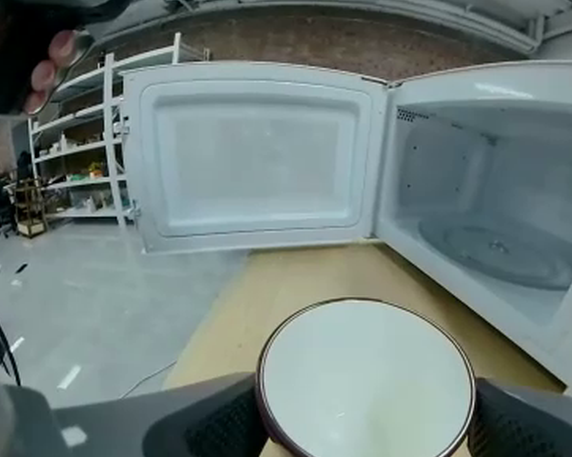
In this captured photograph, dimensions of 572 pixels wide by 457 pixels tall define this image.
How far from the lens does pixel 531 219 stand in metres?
0.291

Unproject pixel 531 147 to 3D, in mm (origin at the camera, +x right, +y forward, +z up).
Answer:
(423, 281, 174)

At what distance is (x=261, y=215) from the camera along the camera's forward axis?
356 millimetres

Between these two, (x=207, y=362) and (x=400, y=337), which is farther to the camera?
(x=207, y=362)

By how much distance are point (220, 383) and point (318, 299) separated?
19.6cm

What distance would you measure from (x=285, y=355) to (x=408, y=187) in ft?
1.265

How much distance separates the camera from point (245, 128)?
319 millimetres

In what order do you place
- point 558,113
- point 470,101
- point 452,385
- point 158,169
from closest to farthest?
point 452,385 → point 558,113 → point 470,101 → point 158,169

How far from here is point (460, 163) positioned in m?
0.370

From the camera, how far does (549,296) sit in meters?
0.133

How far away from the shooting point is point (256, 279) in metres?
0.308

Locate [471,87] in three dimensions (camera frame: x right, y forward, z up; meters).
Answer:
(0.167, 0.175, 0.149)

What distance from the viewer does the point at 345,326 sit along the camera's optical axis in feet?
0.262

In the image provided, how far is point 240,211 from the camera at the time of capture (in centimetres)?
35.3

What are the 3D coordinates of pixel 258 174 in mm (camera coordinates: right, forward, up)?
(-39, 340, 73)

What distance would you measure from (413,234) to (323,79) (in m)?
0.242

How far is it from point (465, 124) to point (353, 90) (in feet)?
0.664

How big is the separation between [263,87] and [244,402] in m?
0.324

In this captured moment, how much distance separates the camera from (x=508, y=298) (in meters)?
0.149

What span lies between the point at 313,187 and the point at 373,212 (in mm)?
103

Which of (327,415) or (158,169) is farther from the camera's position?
(158,169)

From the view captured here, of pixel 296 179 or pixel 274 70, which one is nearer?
pixel 274 70

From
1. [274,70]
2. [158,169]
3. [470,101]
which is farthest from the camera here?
[158,169]
